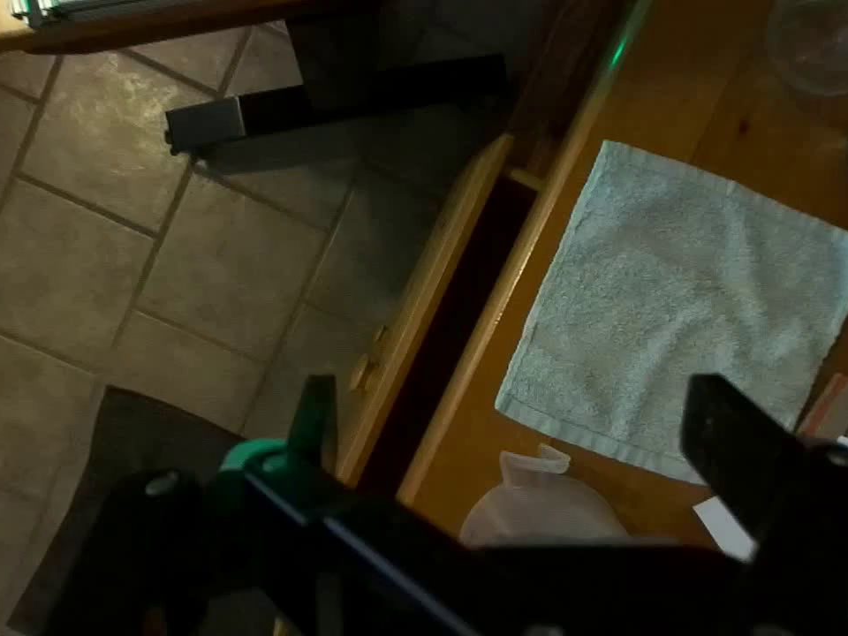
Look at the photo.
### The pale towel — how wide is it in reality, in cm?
21.7 cm

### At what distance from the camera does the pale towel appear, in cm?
47.4 cm

